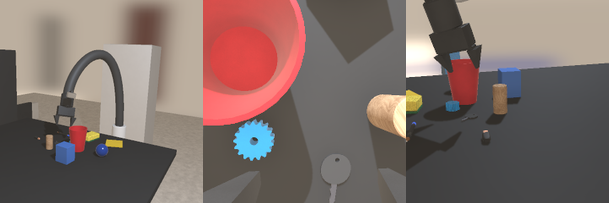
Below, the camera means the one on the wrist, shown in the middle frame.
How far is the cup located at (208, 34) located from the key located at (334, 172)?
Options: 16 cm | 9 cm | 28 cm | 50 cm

16 cm

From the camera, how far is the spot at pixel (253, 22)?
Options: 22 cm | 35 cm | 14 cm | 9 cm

22 cm

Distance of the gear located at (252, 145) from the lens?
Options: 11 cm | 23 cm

23 cm

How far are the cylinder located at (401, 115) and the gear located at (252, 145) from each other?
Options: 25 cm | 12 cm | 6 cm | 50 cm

12 cm

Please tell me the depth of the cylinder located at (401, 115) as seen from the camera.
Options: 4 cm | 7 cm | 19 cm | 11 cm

19 cm

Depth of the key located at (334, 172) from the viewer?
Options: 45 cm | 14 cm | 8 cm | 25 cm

25 cm

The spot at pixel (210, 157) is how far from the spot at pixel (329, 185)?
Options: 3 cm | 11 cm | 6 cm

11 cm

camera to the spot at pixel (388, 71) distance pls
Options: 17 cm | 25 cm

25 cm

